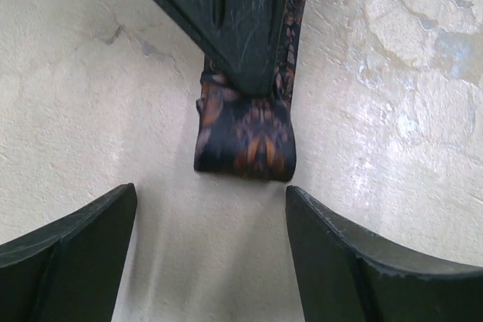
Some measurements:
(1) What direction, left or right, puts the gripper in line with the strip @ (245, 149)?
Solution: Right.
